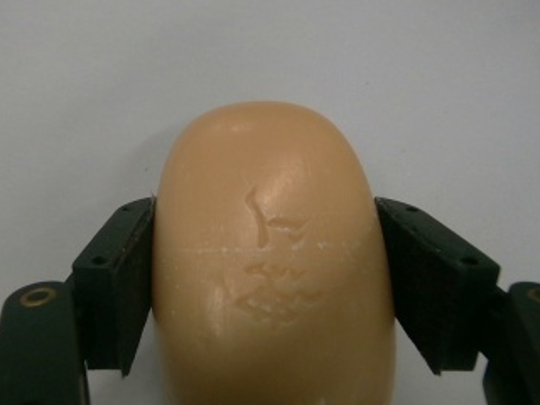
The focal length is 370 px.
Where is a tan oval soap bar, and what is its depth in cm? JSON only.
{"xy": [274, 301], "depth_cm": 7.4}
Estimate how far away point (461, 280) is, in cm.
6.6
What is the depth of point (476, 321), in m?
0.068
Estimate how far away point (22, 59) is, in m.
0.147
